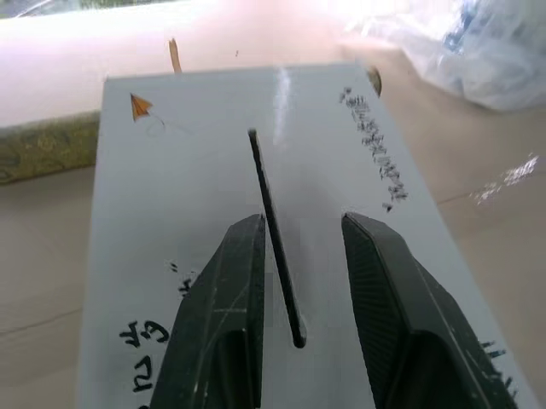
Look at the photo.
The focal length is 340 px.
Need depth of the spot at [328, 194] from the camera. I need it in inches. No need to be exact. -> 5 inches
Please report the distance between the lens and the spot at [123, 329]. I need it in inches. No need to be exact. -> 4 inches
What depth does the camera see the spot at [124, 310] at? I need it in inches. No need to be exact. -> 4 inches
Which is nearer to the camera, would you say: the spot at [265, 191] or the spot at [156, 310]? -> the spot at [156, 310]
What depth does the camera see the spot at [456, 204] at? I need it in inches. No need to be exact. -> 12 inches
